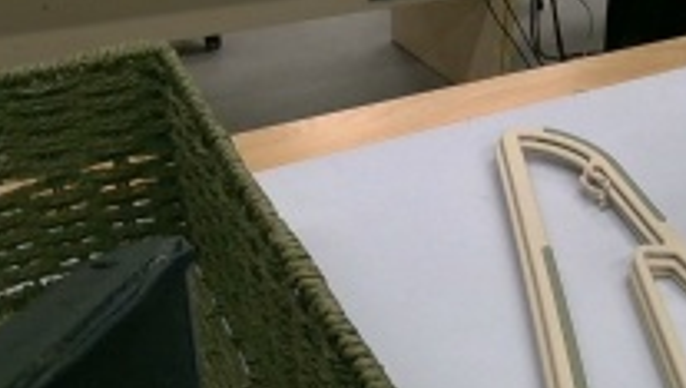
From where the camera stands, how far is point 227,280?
32.1 centimetres

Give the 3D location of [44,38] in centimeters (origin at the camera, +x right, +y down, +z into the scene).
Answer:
(-53.4, -28.3, 141.4)

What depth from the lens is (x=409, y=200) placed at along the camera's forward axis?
0.45 metres

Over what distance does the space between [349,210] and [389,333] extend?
0.358ft

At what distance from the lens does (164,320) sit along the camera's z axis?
0.09 meters

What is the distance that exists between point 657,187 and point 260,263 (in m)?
0.31

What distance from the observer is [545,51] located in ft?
6.44

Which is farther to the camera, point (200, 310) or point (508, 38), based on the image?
point (508, 38)

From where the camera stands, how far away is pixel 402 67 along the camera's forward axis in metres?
2.14

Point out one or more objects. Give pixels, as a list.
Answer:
- hanger (677, 306)
- basket wall (250, 260)

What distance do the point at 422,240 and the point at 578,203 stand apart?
0.11 metres

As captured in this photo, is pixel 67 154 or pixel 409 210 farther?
pixel 409 210

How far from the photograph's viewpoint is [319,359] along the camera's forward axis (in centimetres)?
20.3

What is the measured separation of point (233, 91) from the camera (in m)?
2.04

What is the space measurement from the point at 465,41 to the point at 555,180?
1.52 meters

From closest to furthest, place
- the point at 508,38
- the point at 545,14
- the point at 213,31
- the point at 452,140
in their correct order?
the point at 452,140 < the point at 213,31 < the point at 508,38 < the point at 545,14

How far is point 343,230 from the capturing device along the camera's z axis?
424 mm

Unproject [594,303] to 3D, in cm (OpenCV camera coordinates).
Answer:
(13.1, 5.7, 35.9)
